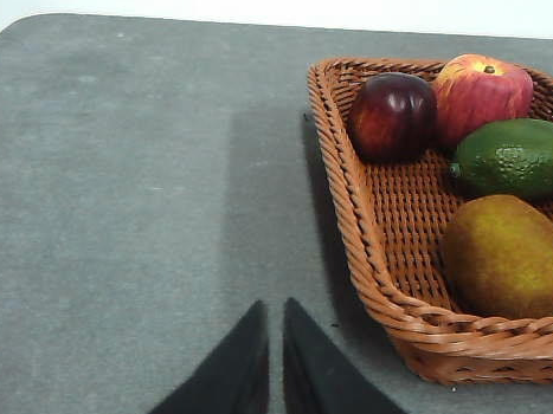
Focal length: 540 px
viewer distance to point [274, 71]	56.2 cm.
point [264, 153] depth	41.8 cm.
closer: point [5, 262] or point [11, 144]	Point [5, 262].
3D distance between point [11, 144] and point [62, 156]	4.4 cm.
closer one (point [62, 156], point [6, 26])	Point [62, 156].
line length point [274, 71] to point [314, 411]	51.0 cm.
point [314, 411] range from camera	8.2 cm.
